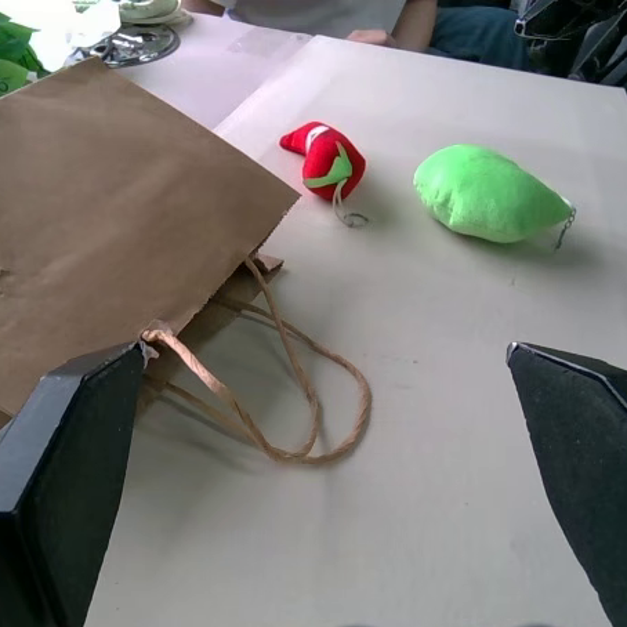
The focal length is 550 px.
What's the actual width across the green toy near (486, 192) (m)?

0.057

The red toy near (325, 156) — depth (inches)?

15.2

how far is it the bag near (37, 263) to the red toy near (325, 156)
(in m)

0.219

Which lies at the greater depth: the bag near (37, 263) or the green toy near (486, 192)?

green toy

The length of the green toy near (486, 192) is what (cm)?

11.3

